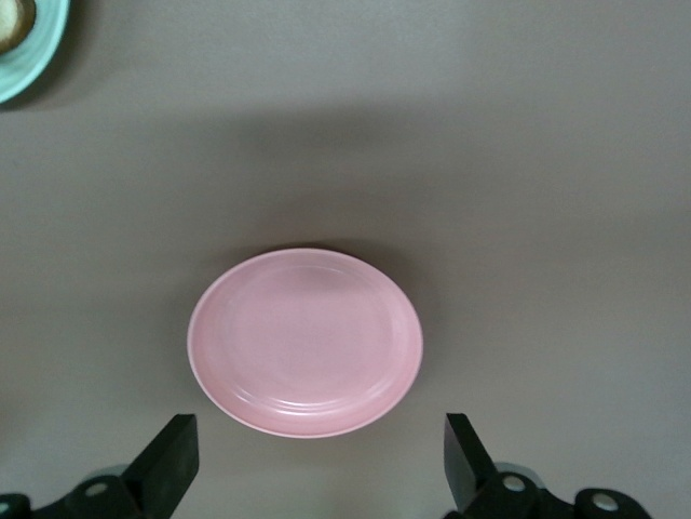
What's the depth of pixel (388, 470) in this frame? Estimated at 45.9cm.
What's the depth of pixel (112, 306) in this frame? Estimated at 35.1cm.
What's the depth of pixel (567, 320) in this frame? Estimated at 38.4cm.
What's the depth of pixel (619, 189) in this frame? Estimated at 33.1cm.
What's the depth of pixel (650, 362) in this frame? Estimated at 41.2cm.
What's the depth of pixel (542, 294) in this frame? Estimated at 37.0cm.
